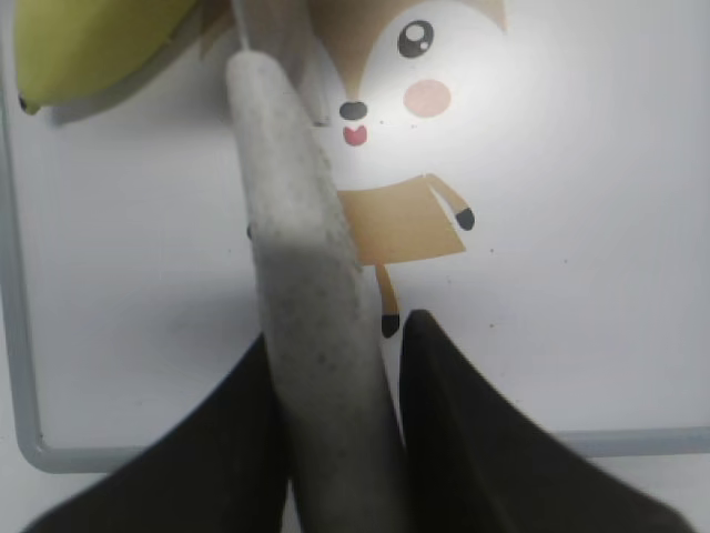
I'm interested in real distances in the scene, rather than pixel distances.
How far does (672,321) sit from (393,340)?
0.08 metres

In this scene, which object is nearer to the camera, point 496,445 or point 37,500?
point 496,445

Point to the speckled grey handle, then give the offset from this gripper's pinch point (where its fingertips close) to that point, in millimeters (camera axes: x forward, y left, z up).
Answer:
(305, 299), offset (-35, 7, 17)

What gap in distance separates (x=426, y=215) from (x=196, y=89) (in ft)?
0.26

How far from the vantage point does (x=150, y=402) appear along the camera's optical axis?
0.18 metres

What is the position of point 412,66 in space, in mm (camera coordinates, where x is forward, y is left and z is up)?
(159, -16, 52)

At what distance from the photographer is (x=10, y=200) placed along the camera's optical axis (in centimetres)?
17.5

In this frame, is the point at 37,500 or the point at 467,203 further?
the point at 37,500

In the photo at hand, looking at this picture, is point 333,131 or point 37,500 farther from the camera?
point 37,500

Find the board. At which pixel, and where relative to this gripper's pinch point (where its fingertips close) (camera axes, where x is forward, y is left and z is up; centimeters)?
[621,278], offset (3.9, -7.8, 1.6)

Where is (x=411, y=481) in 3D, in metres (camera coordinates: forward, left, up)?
(0.094, -0.009, -0.040)

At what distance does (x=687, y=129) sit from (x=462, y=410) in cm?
12.1

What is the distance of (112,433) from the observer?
179mm

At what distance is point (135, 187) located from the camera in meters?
0.17

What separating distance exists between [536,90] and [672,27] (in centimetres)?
4.0

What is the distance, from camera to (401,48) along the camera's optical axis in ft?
0.52

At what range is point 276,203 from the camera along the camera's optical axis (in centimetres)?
8.6

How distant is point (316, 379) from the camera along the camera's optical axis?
0.09 metres

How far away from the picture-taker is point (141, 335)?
0.17m
